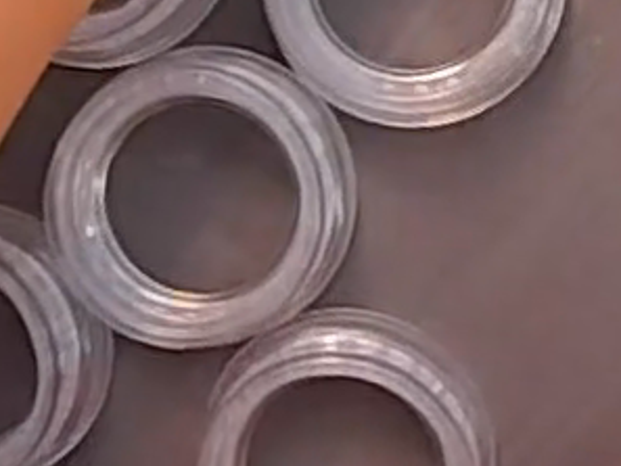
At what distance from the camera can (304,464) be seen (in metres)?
0.329

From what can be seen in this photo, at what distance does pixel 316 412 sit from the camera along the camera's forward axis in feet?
1.080

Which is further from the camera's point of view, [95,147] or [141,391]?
[141,391]

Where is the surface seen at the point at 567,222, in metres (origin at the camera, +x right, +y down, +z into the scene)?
(0.059, -0.003, 0.325)

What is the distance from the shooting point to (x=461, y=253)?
32.8cm

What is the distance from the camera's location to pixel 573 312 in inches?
12.91

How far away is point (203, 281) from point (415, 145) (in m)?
0.059

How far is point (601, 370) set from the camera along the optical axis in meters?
0.328

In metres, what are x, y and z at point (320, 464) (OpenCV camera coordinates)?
(0.002, 0.054, 0.330)

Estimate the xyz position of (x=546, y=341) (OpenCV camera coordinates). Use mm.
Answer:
(55, 25, 329)

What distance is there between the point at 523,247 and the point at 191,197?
7.9 centimetres

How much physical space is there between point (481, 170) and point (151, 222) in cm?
7.8

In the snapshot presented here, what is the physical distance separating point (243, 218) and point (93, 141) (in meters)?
0.046

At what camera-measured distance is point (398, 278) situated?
0.329 m

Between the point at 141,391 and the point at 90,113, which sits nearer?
the point at 90,113

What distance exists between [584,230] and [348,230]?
0.055 meters

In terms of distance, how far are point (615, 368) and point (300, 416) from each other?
74mm

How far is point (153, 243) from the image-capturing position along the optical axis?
323 millimetres

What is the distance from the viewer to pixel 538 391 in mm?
330

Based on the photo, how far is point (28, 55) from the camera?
248 mm
